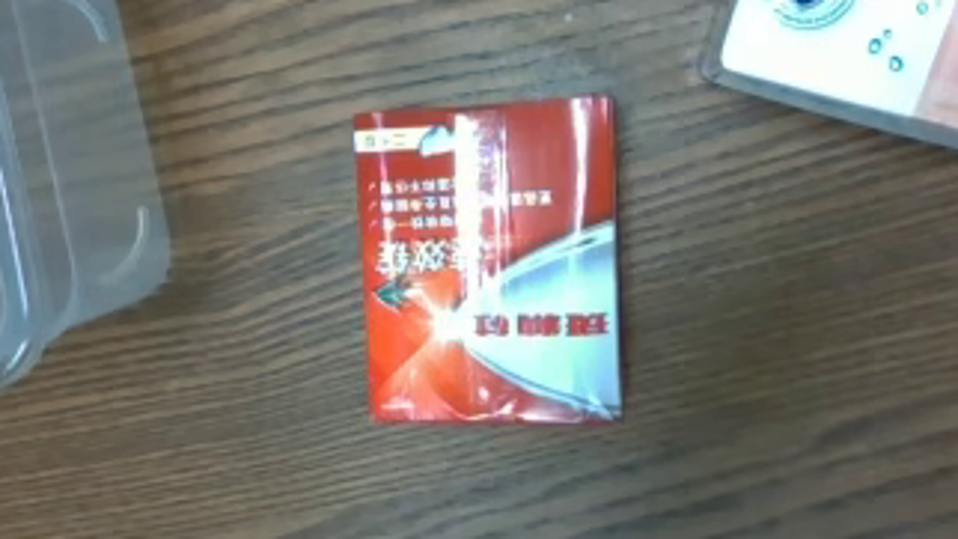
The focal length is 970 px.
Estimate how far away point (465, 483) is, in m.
0.299
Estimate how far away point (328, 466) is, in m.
0.309
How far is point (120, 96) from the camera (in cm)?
30.1
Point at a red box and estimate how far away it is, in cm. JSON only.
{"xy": [489, 177], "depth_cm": 25.8}
